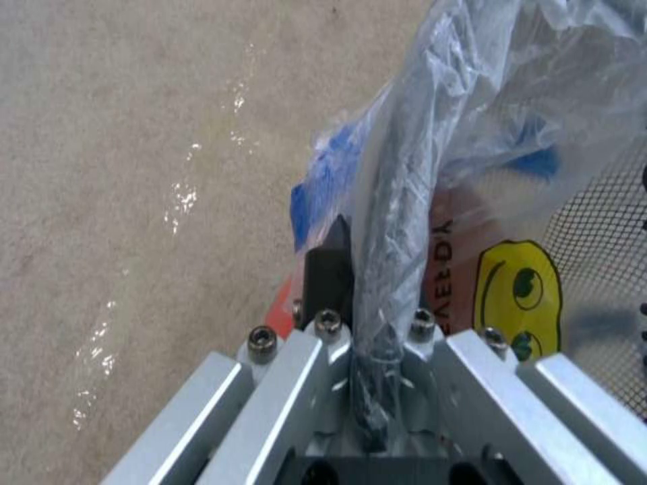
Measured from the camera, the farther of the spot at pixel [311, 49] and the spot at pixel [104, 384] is the spot at pixel [311, 49].
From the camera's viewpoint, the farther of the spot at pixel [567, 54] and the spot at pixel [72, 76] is the spot at pixel [72, 76].
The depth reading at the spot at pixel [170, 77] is 54.7 centimetres.
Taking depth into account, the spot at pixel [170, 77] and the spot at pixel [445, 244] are 52.1 centimetres apart.
